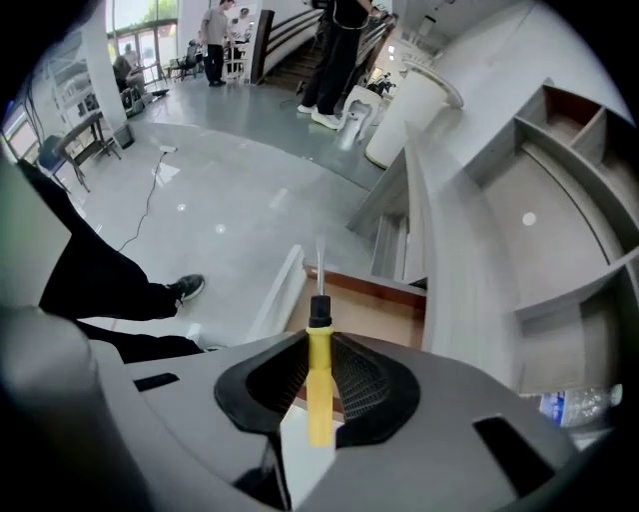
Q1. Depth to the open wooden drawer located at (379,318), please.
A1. ~8.9 inches

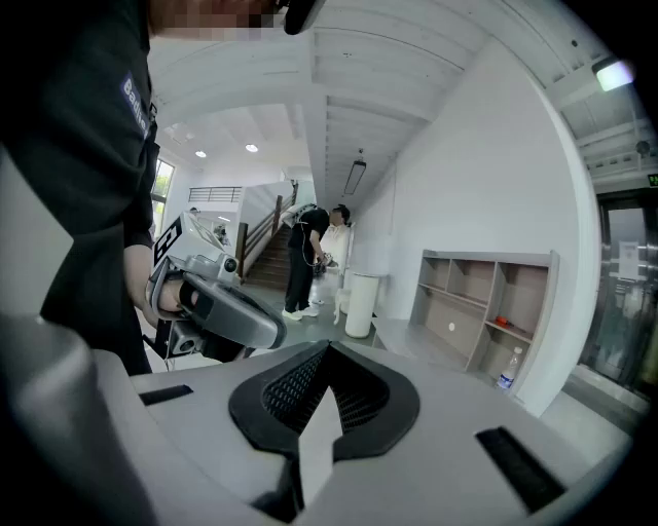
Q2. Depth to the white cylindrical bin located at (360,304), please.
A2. ~61.8 inches

